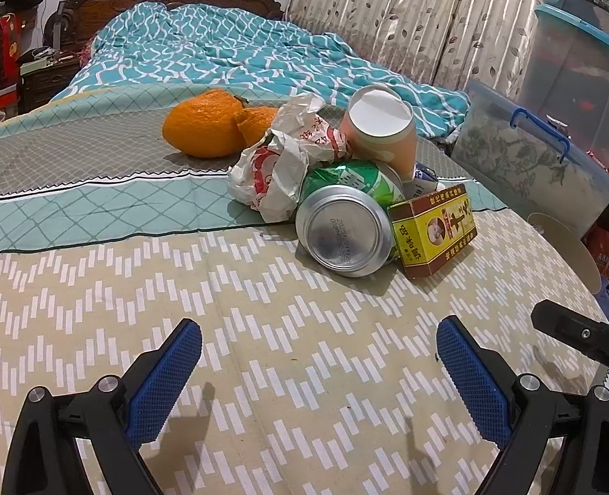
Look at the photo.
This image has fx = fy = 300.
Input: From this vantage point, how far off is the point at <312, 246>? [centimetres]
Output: 20.3 cm.
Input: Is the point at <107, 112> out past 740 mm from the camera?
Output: No.
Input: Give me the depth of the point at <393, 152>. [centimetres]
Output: 22.7 cm.
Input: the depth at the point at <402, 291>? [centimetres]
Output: 21.6 cm.
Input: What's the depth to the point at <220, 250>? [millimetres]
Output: 203 mm.
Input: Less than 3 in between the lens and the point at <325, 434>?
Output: No.
